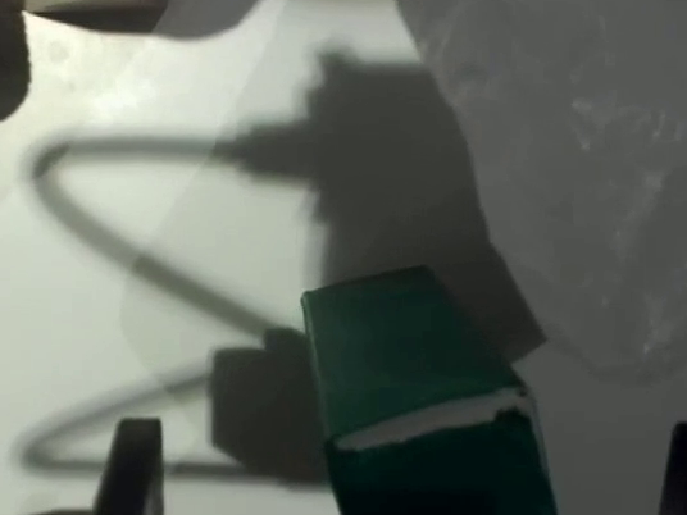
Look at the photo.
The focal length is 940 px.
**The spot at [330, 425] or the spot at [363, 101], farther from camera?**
The spot at [363, 101].

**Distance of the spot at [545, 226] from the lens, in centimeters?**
Roughly 13.7cm.

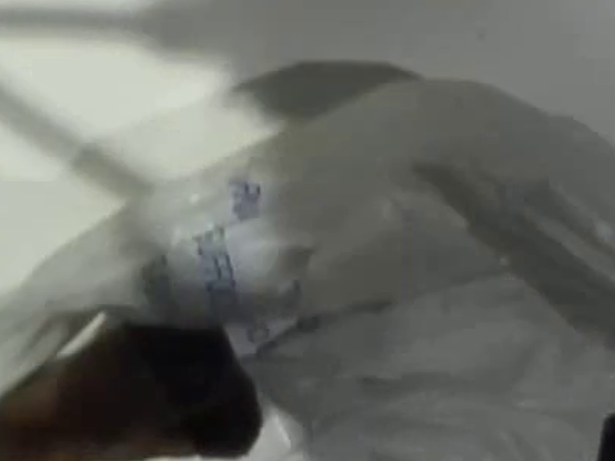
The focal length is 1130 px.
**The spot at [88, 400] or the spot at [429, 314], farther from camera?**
The spot at [429, 314].

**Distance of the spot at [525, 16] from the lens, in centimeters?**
Roughly 28.2cm.

